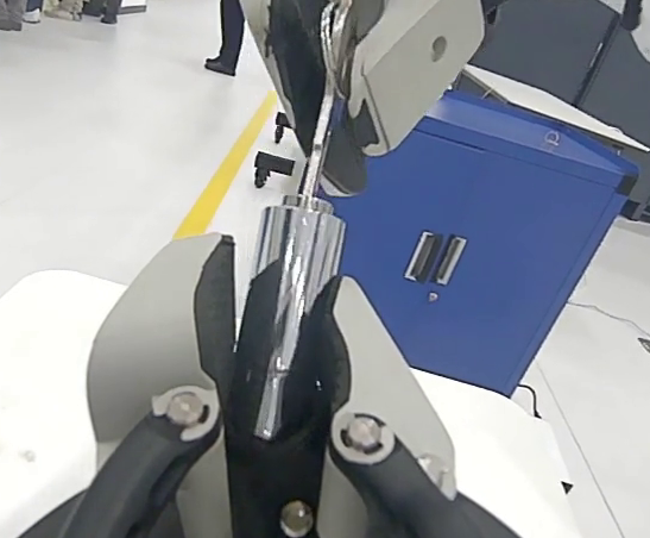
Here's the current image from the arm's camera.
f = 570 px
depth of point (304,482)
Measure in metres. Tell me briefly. Seen from the camera, point (304,482) lies at a depth of 0.11 m.
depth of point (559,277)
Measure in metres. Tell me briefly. Seen from the camera, point (559,277) lies at a depth of 1.26 m.
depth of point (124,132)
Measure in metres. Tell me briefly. Seen from the camera, point (124,132) lies at a depth of 2.88 m.
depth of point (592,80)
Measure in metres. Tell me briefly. Seen from the camera, point (592,80) lies at a depth of 4.16 m.
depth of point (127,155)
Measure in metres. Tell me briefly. Seen from the camera, point (127,155) lies at a depth of 2.65 m.
